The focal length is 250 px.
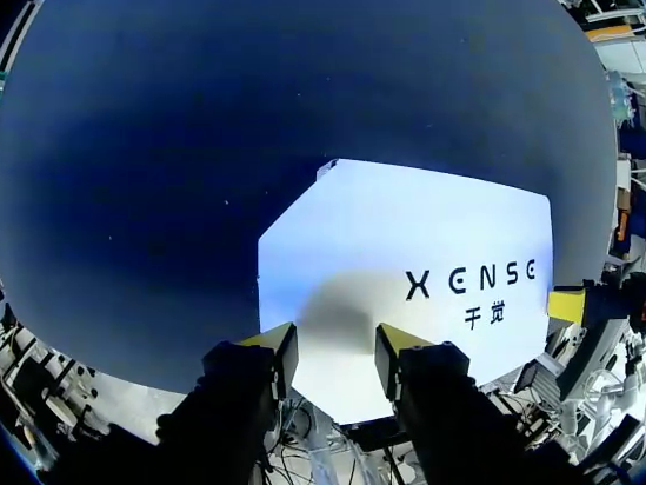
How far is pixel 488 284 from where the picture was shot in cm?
14.1

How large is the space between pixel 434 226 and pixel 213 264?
0.473 feet

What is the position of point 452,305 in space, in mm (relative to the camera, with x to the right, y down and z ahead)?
(76, 38, 129)

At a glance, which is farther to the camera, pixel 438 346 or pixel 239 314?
pixel 239 314

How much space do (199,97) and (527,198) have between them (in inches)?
9.89

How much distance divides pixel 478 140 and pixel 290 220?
0.170m

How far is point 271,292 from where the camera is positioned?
4.49 inches

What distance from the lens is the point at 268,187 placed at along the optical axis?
0.505 feet

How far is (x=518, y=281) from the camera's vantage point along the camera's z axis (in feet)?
0.480

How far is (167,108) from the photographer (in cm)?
12.8

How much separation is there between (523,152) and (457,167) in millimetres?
98

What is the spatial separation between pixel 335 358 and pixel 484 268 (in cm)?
11.1

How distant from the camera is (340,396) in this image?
0.393 feet

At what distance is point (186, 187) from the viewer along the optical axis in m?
0.145

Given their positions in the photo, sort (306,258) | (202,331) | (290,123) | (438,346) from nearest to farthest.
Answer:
1. (438,346)
2. (306,258)
3. (290,123)
4. (202,331)

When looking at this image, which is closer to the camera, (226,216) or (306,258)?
(306,258)

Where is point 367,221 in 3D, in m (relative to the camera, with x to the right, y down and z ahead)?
(0.023, -0.011, 0.127)

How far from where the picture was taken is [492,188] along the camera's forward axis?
0.137 meters

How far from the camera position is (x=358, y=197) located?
0.410ft

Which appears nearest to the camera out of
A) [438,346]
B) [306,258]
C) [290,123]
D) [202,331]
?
[438,346]

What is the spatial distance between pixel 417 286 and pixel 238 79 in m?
0.169

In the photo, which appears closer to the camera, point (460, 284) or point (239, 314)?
point (460, 284)

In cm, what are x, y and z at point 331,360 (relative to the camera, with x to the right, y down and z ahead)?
(0.4, 6.1, 11.8)
